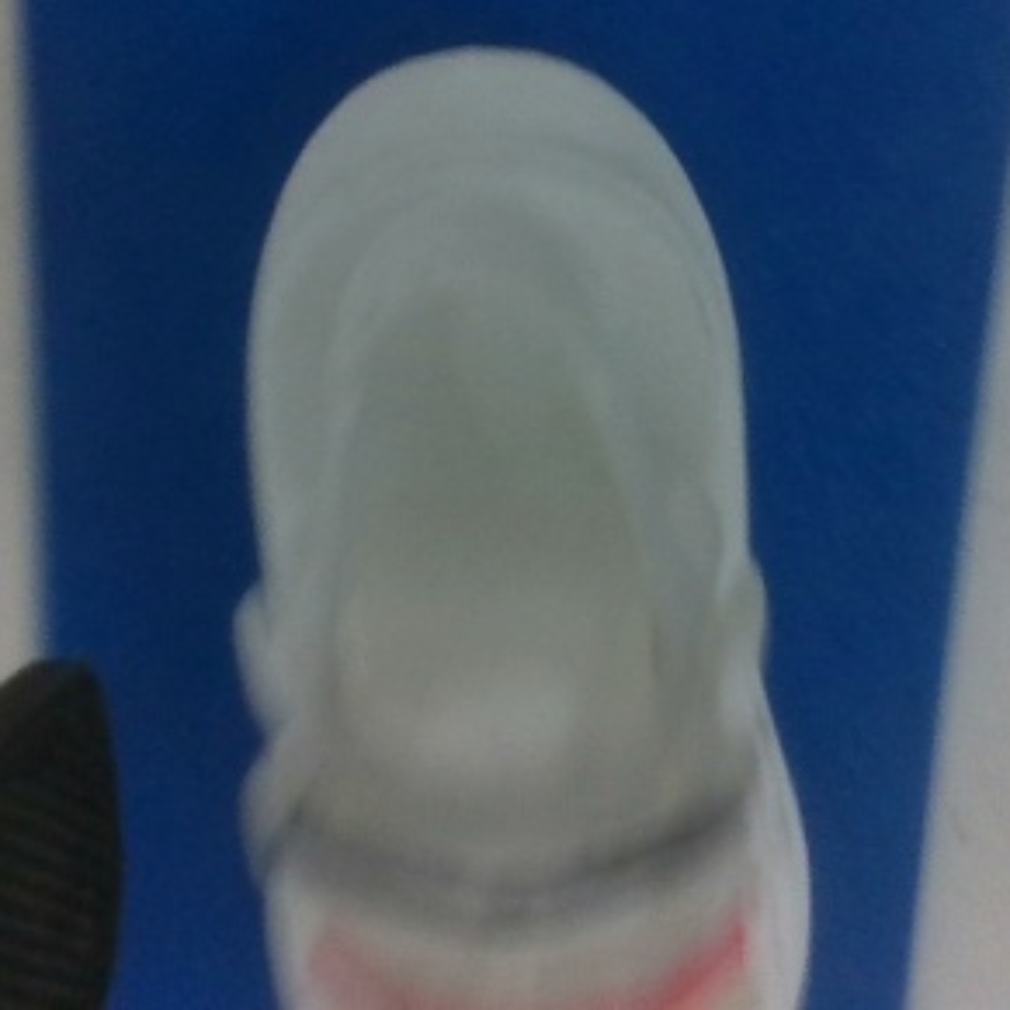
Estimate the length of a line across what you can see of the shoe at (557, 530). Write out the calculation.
Actual size ≈ 5.3 cm
Edges: (258, 542), (747, 524)
Size in pixels = sqrt((747 - 258)^2 + (542 - 524)^2) = 489 px
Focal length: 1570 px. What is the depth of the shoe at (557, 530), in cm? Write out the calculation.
Distance from the camera = focal length * actual size / size in pixels = 1570 * 5.3 / 489 = 17.0 cm
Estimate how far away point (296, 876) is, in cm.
16.7
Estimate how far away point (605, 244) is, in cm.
15.7
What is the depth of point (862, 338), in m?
0.166
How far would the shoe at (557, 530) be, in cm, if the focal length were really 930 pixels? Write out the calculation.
Distance from the camera = focal length * actual size / size in pixels = 930 * 5.3 / 489 = 10.1 cm
